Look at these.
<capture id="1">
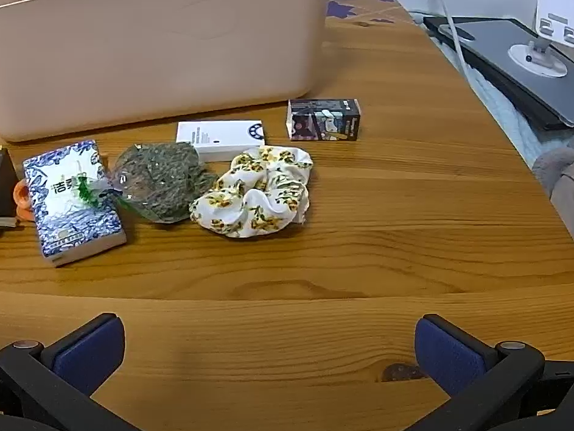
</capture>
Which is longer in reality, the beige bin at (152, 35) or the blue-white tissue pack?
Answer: The beige bin.
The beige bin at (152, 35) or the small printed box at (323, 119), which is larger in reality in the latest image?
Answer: The beige bin.
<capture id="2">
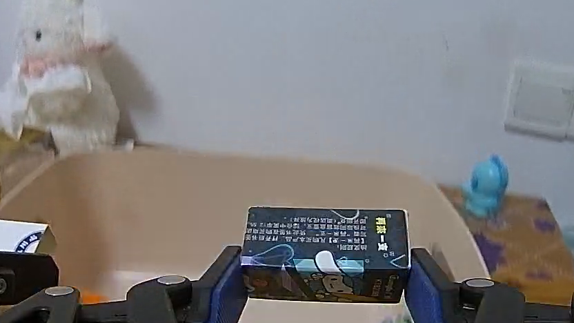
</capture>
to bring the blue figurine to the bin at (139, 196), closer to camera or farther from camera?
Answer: Closer.
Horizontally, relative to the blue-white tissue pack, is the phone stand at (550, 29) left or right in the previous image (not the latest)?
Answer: Right.
